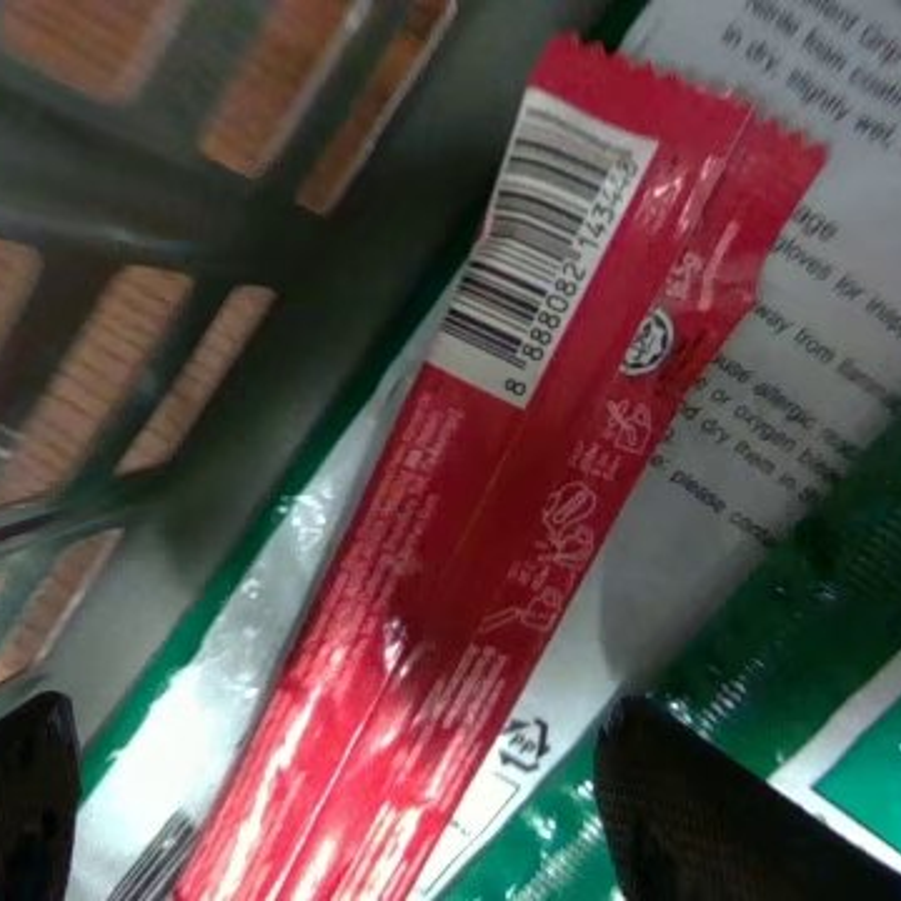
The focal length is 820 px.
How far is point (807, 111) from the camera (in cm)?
9.1
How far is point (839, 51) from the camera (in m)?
0.089
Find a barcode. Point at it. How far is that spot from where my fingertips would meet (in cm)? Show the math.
Where the fingertips would meet: pixel (323, 739), depth ≈ 9.5 cm
Barcode: pixel (571, 163), depth ≈ 8.8 cm
Forward = object depth - fingertip depth = 8.8 - 9.5 = -0.7 cm
Right of the fingertips ≈ 2.7 cm
Down from the fingertips ≈ -6.5 cm
Total distance = √(forward² + right² + down²) = √((-0.7)² + 2.7² + (-6.5)²) = 7.1 cm
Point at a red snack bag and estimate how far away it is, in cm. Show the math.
Pixel: (589, 439)
Opposite edges: (490, 486), (596, 548)
Size in pixels = √((596 - 490)² + (548 - 486)²) = 123 px
True size ≈ 1.5 cm
Distance from the camera = focal length · true size / size in pixels = 820 · 1.5 / 123 = 10.0 cm
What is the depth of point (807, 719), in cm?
10.1
